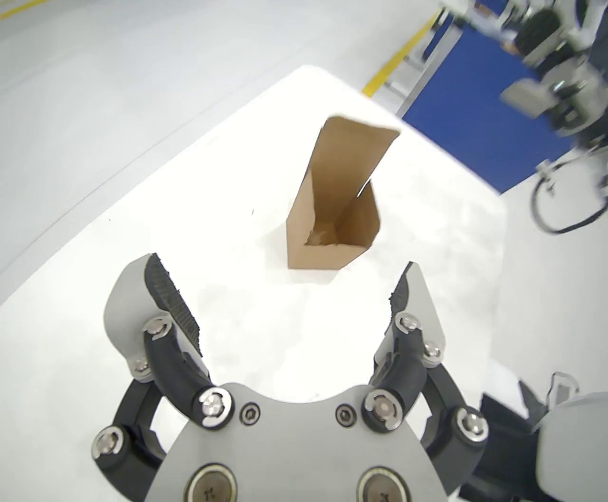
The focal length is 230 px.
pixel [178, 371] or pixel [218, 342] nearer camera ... pixel [178, 371]
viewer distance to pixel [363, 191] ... 29.3 cm
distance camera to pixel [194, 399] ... 6.1 cm
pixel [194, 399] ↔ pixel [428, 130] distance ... 128.9 cm
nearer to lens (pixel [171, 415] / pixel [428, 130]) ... pixel [171, 415]
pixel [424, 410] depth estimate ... 29.6 cm
